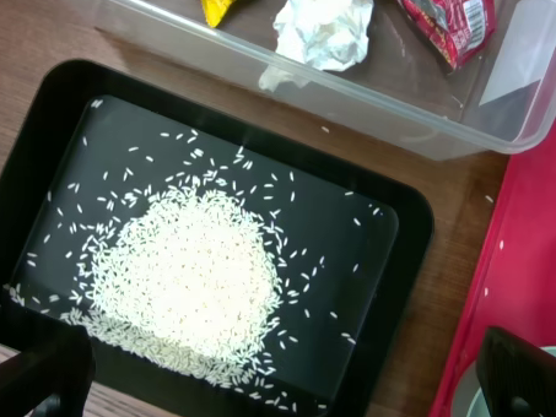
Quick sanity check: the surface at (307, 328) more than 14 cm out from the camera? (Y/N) Y
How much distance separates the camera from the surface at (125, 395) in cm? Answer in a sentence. The surface at (125, 395) appears at a camera distance of 28 cm.
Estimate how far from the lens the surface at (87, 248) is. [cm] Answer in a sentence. The camera sees the surface at (87, 248) at a depth of 29 cm.
